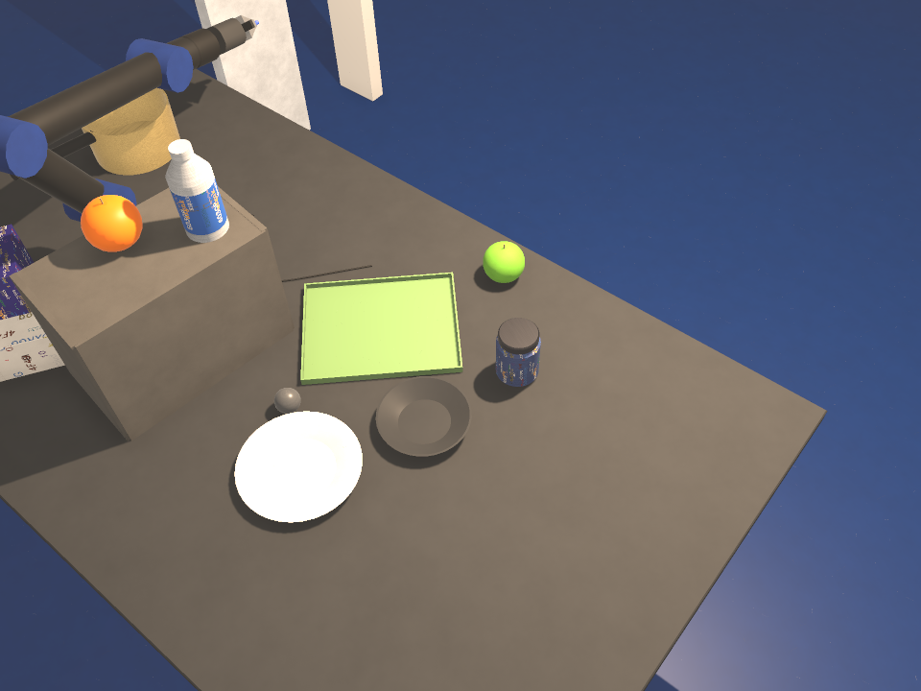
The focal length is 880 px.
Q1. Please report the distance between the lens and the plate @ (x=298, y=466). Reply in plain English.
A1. Roughly 1.28 m.

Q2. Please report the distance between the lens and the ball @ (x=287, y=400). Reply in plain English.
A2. Roughly 1.32 m.

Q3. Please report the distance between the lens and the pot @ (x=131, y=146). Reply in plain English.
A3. Roughly 1.64 m.

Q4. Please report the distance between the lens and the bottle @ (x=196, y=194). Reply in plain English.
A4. Roughly 1.19 m.

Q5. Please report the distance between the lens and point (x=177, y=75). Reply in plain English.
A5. Roughly 1.51 m.

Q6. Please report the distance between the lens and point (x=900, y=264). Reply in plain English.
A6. Roughly 2.65 m.

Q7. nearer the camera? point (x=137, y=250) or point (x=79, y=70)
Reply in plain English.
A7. That's point (x=137, y=250).

